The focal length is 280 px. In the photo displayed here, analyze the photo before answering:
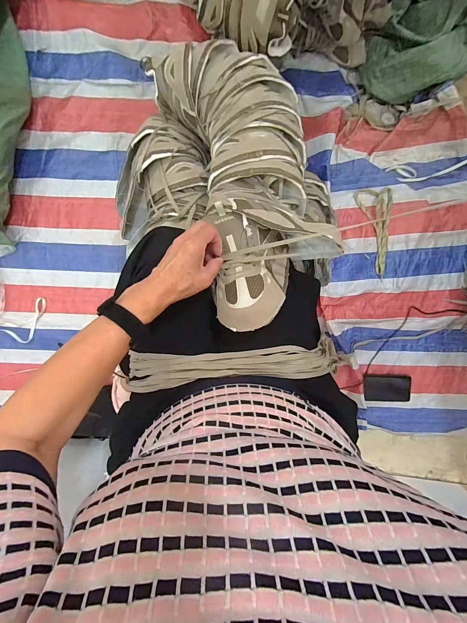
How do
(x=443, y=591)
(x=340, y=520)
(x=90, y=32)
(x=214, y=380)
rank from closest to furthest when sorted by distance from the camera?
(x=443, y=591) → (x=340, y=520) → (x=214, y=380) → (x=90, y=32)

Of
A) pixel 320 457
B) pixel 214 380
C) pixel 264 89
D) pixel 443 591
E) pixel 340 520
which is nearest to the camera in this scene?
pixel 443 591

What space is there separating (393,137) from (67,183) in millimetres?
823

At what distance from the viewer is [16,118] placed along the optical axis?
0.65 metres

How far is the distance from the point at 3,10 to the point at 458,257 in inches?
49.53

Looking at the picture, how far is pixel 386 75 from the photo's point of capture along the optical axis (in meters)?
0.62

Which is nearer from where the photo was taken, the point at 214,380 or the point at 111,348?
the point at 111,348

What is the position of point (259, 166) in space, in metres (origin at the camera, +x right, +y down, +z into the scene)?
(0.041, -0.232, 0.454)

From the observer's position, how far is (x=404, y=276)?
751 mm

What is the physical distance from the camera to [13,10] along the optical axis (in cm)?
66.6

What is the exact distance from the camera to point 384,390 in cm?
78.1

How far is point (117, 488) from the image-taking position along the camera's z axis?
0.719ft

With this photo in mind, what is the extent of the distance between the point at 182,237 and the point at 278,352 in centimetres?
21.9

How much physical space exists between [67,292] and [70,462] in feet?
1.47

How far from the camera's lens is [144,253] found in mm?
463

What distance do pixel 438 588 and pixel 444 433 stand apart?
33.03 inches

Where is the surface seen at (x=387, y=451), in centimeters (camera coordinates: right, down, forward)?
(44.0, 39.9, 80.7)

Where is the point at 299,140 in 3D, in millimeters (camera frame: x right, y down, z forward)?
(111, -291, 480)

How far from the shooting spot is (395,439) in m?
0.80

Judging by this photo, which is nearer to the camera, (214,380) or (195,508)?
(195,508)

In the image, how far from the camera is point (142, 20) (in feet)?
2.21

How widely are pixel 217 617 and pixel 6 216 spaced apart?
0.91 metres
